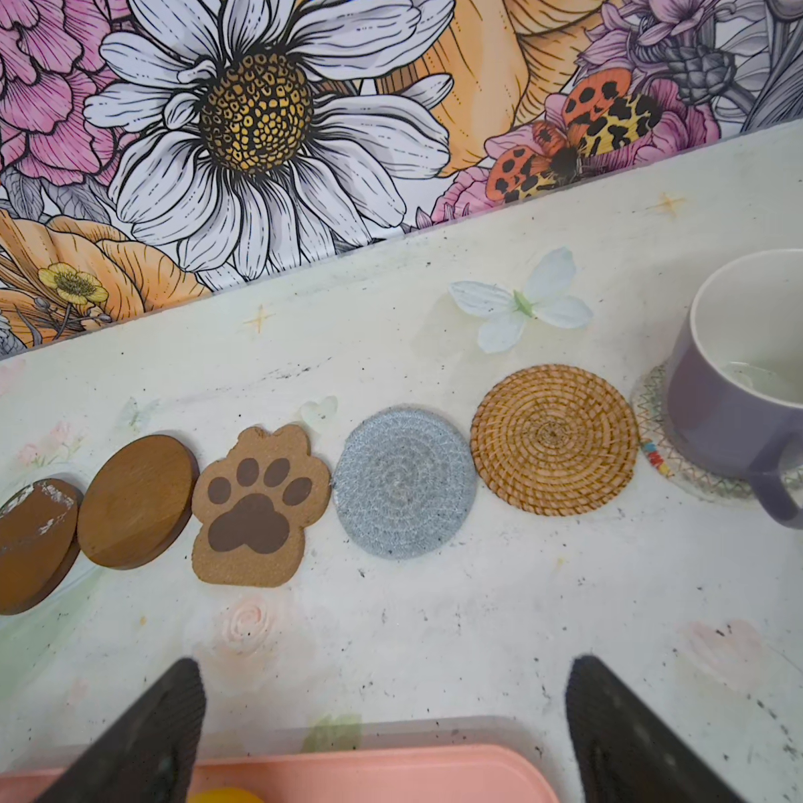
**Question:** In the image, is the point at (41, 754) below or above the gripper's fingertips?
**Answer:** In the image, the point at (41, 754) is below the gripper's fingertips.

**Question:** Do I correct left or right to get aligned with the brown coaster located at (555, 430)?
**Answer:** Easy: right.

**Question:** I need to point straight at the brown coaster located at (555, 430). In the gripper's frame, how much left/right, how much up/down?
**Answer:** Move 0.120 m right and 0.054 m down.

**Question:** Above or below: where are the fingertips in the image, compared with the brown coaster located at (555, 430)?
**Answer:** The fingertips appear below the brown coaster located at (555, 430) in the image.

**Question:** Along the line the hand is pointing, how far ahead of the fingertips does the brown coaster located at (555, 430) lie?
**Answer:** Estimated 0.210 m.

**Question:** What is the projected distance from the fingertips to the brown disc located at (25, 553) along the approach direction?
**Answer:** It's 0.238 m.

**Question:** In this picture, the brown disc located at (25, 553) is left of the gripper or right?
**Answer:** I'd say left.

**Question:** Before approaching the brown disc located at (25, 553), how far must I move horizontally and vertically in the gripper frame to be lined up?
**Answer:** Move 0.302 m left and 0.176 m down.

